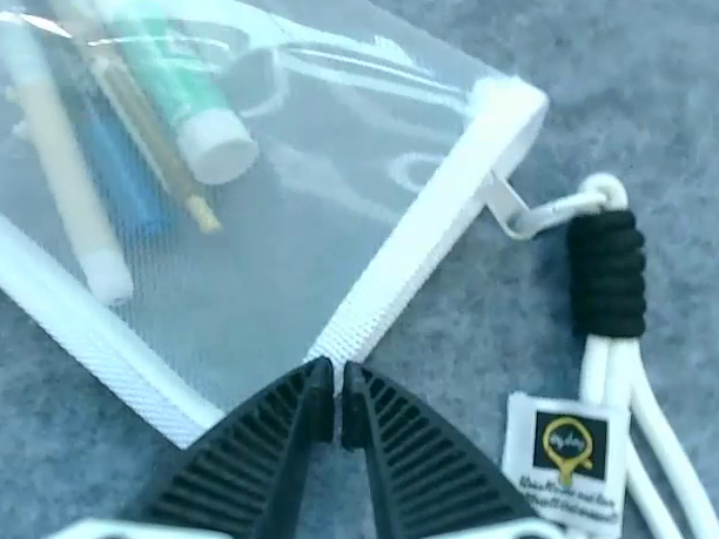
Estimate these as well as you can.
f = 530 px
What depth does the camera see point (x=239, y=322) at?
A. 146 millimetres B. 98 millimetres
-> A. 146 millimetres
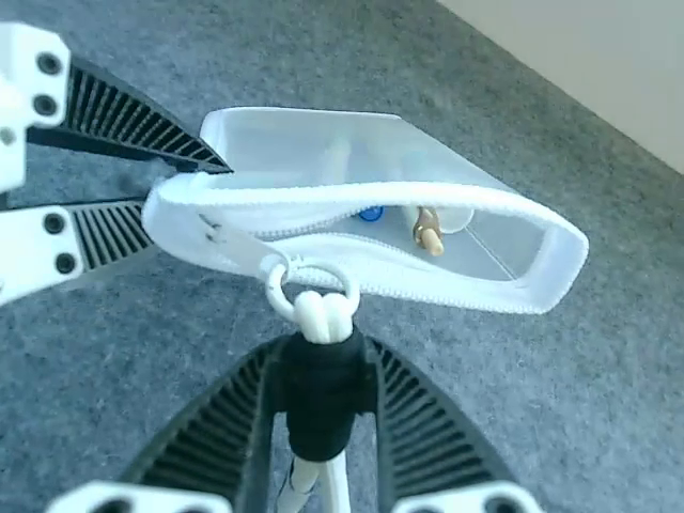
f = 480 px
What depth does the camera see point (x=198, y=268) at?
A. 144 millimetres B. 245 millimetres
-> B. 245 millimetres
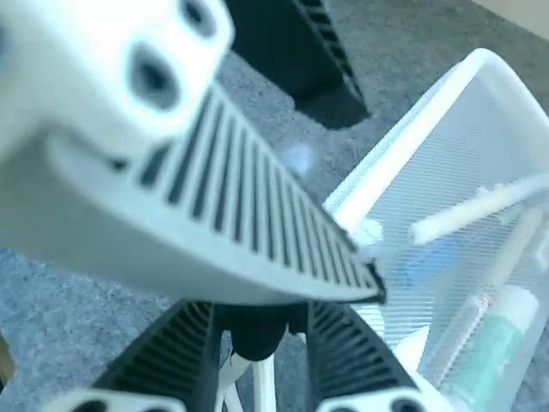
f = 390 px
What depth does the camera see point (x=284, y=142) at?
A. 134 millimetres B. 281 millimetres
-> B. 281 millimetres
